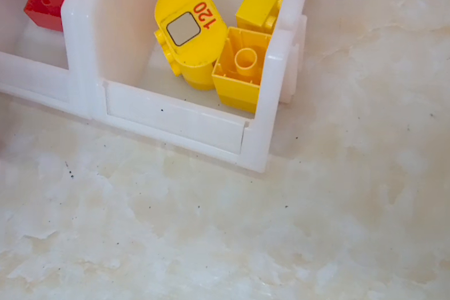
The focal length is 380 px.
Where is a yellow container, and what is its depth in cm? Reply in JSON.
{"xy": [190, 32], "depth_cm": 24.8}
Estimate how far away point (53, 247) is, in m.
0.271
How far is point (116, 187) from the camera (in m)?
0.272
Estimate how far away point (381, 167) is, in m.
0.234
